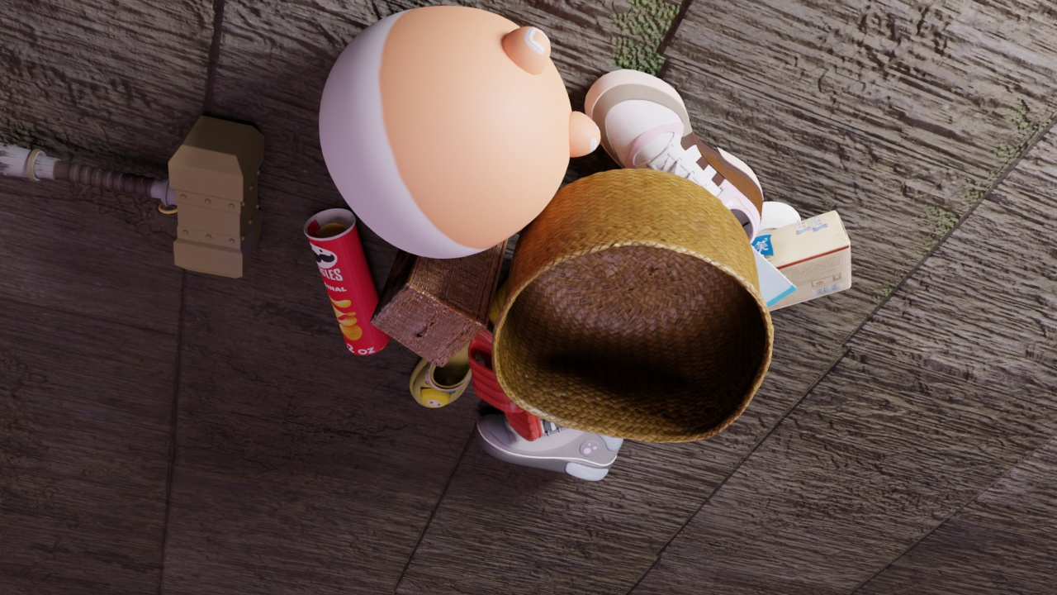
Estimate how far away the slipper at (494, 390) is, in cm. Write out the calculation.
Edge pixels: (473, 338), (532, 441)
Real size across the view: about 18.0 cm
Apparent size = sqrt((532 - 473)^2 + (441 - 338)^2) = 119 px
Focal length: about 760 px
Distance from the camera = focal length * real size / apparent size = 760 * 18.0 / 119 = 115.0 cm
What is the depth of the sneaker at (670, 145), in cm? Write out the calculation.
Edge pixels: (598, 78), (755, 236)
Real size across the view: about 27.6 cm
Apparent size = sqrt((755 - 598)^2 + (236 - 78)^2) = 223 px
Distance from the camera = focal length * real size / apparent size = 760 * 27.6 / 223 = 94.1 cm
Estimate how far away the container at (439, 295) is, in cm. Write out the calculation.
Edge pixels: (372, 322), (506, 241)
Real size across the view: about 20.6 cm
Apparent size = sqrt((506 - 372)^2 + (322 - 241)^2) = 157 px
Distance from the camera = focal length * real size / apparent size = 760 * 20.6 / 157 = 99.7 cm
